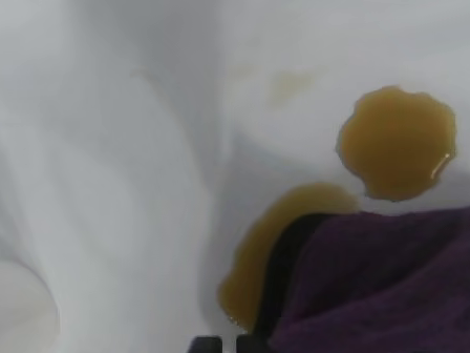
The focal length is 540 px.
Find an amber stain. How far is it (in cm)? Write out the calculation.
Pixel: (397, 144)
Edges: (367, 193), (426, 94)
Apparent span = sqrt((426 - 367)**2 + (193 - 94)**2) = 115 px
Real span ~ 3.1 cm
Distance = focal length * real span / apparent span = 540 * 3.1 / 115 = 14.6 cm
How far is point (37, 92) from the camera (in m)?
0.195
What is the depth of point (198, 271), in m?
0.182
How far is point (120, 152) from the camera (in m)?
0.187
